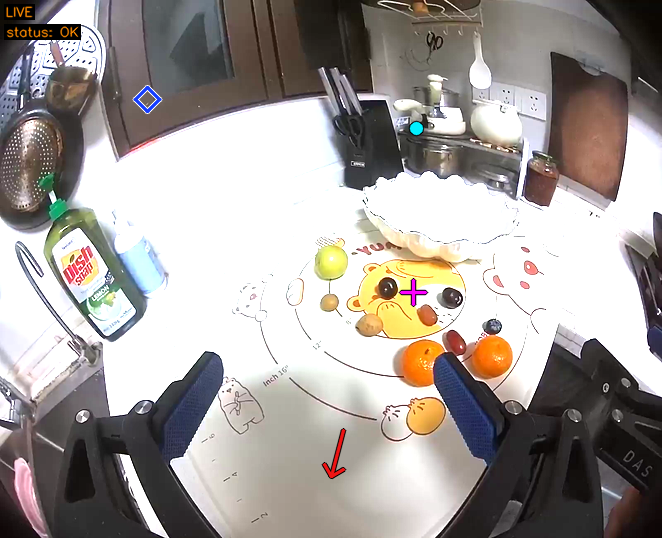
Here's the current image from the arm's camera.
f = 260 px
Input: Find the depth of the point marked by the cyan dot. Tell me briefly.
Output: Close to 62.8 centimetres.
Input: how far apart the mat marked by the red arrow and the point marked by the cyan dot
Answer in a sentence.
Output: My estimate is 81.4 centimetres.
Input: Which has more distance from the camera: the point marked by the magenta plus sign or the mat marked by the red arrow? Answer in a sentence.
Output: The farther one is the point marked by the magenta plus sign.
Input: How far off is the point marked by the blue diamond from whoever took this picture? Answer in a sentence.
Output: It's about 31.3 centimetres away.
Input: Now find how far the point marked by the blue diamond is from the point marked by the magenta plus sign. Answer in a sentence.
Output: I get 61.2 centimetres.
